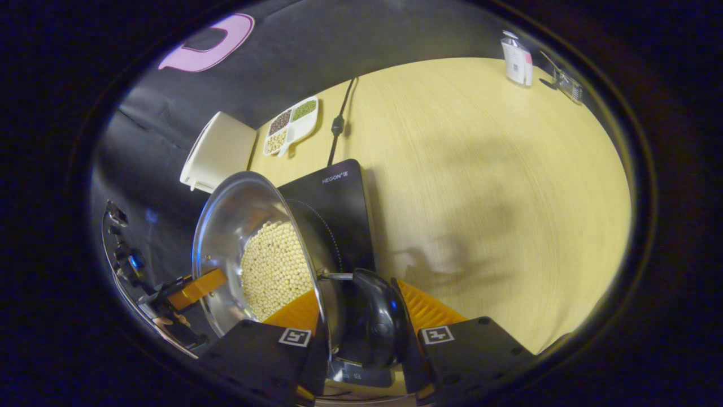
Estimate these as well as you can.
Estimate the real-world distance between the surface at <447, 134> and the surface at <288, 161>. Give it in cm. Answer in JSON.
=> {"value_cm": 24.3}
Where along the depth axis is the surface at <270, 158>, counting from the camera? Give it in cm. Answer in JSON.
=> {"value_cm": 31.0}
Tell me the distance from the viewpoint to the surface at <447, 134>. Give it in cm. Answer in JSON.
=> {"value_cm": 18.0}
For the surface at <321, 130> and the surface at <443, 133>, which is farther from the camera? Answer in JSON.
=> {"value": "surface at <321, 130>"}
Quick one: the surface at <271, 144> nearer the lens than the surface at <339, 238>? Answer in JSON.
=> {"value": false}
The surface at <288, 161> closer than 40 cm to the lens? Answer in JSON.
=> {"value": true}
